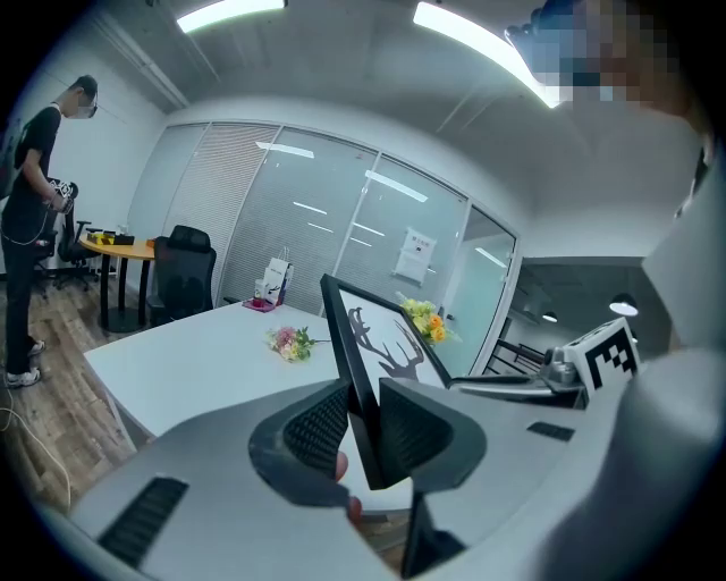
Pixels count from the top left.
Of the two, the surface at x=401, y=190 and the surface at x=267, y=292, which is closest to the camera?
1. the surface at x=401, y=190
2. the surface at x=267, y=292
2.
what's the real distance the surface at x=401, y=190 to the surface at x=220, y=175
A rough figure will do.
6 feet.
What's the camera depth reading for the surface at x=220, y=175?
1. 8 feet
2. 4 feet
2.
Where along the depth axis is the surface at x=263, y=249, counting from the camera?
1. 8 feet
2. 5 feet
2.
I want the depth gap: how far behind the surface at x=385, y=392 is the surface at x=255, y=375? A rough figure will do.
1 foot.
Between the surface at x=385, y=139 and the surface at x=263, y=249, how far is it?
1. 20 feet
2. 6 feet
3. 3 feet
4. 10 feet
2.
